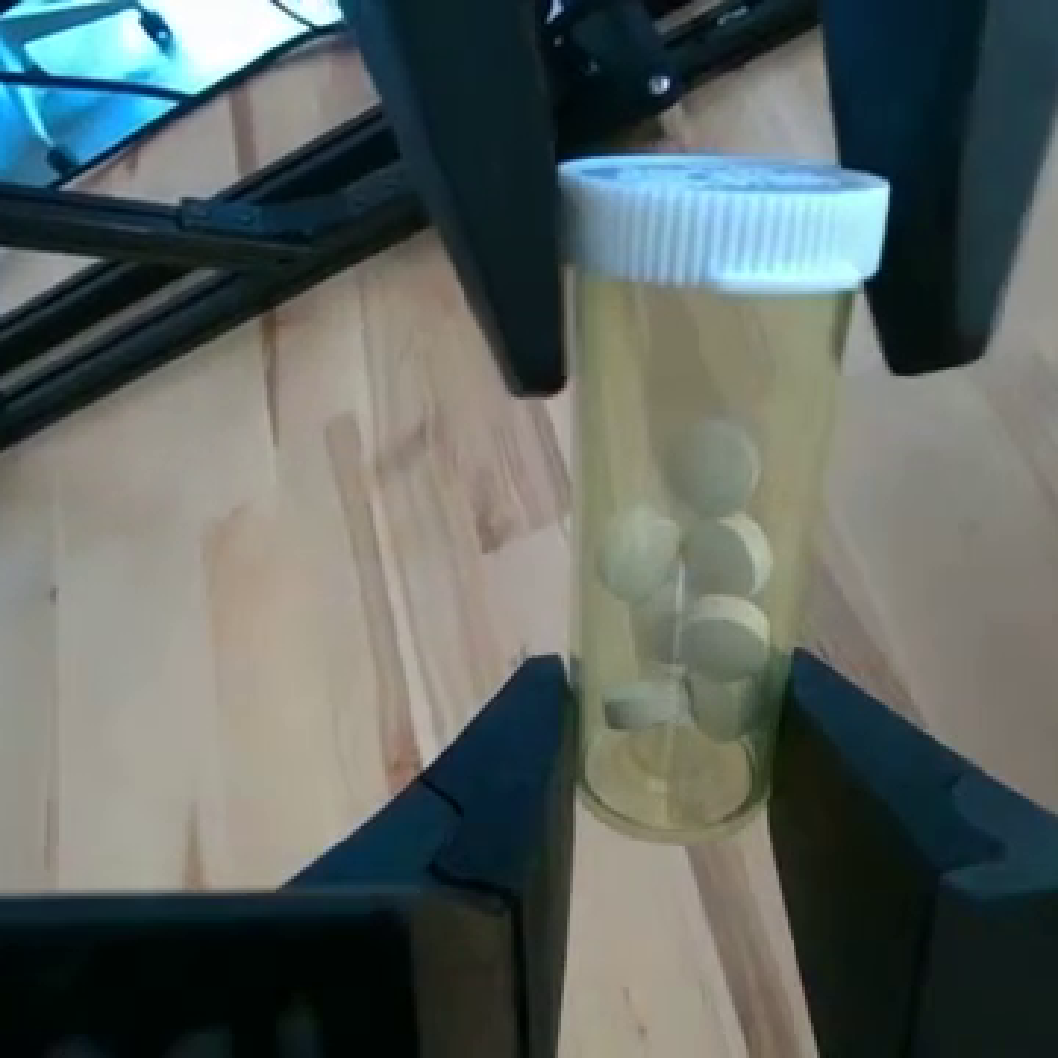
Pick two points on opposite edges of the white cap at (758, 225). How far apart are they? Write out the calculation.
Physical size ≈ 2.5 cm
Endpoints: (566, 216), (883, 231)
Size in the image = sqrt((883 - 566)^2 + (231 - 216)^2) = 317 px
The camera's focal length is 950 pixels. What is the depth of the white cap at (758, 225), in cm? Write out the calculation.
Distance = focal length * physical size / size in the image = 950 * 2.5 / 317 = 7.5 cm
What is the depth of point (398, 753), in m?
0.366
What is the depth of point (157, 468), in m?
0.471
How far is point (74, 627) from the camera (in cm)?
45.1
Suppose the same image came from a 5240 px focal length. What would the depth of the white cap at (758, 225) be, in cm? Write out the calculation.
Distance = focal length * physical size / size in the image = 5240 * 2.5 / 317 = 41.3 cm
